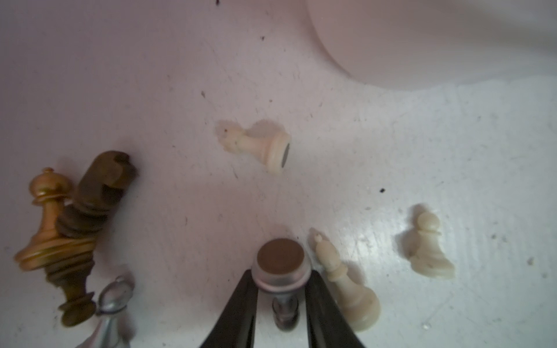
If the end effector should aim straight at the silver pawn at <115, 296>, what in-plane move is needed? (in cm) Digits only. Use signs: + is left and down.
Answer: [+8.1, +0.6]
